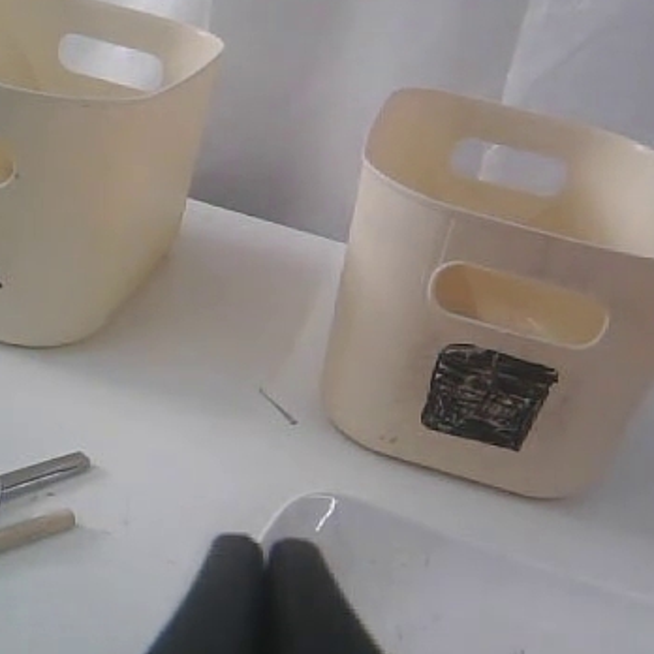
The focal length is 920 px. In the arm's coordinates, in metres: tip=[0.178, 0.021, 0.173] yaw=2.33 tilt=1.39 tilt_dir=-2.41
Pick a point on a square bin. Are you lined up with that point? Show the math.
Square bin: at (513, 301)
Going straight down, the gripper lands: below the image
Gap right in the image: about 0.140 m
Gap up in the image: about 0.309 m
Image right, in the arm's axes = (cos(yaw), sin(yaw)) = (cos(2.33), sin(2.33)) = (-0.688, 0.725)
Image up, in the arm's axes = (-sin(yaw), cos(yaw)) = (-0.725, -0.688)
Move = gap right * image right + gap up * image up = 0.140 * (-0.688, 0.725) + 0.309 * (-0.725, -0.688) = (-0.320, -0.111) m
Target = tip + move = (0.178, 0.021) + (-0.320, -0.111) = (-0.142, -0.090) m
Length of the move = sqrt((-0.320)^2 + (-0.111)^2) = 0.339 m
Lined up (within 0.02 m)? 0.339 >= 0.02, so no
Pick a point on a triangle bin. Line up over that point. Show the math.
Triangle bin: at (8, 175)
Going straight down, the gripper lands: below the image
Gap right in the image: about -0.114 m
Gap up in the image: about 0.369 m
Image right, in the arm's axes = (cos(yaw), sin(yaw)) = (cos(2.33), sin(2.33)) = (-0.688, 0.725)
Image up, in the arm's axes = (-sin(yaw), cos(yaw)) = (-0.725, -0.688)
Move = gap right * image right + gap up * image up = -0.114 * (-0.688, 0.725) + 0.369 * (-0.725, -0.688) = (-0.189, -0.337) m
Target = tip + move = (0.178, 0.021) + (-0.189, -0.337) = (-0.011, -0.316) m
Length of the move = sqrt((-0.189)^2 + (-0.337)^2) = 0.386 m
Lined up to begin with (within 0.02 m)? 0.386 >= 0.02, so no
